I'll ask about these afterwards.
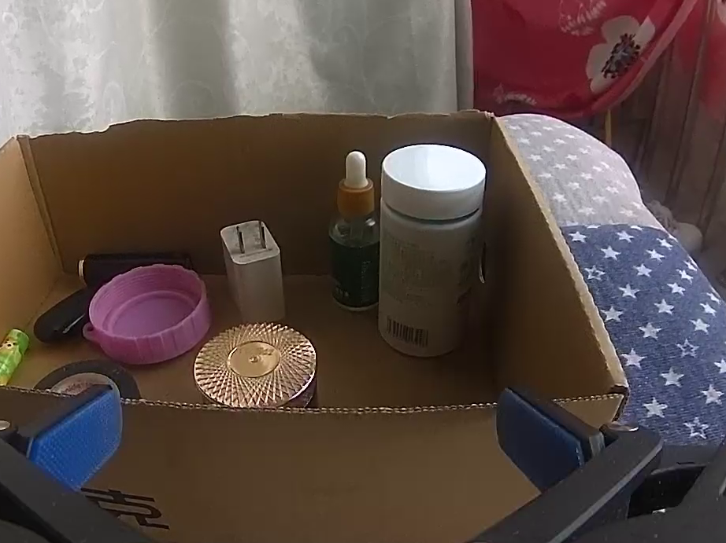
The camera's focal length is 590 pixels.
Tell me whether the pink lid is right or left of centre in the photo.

left

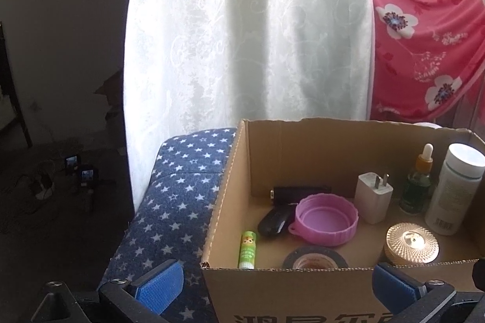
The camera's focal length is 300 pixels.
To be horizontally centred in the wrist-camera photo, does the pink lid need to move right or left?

left

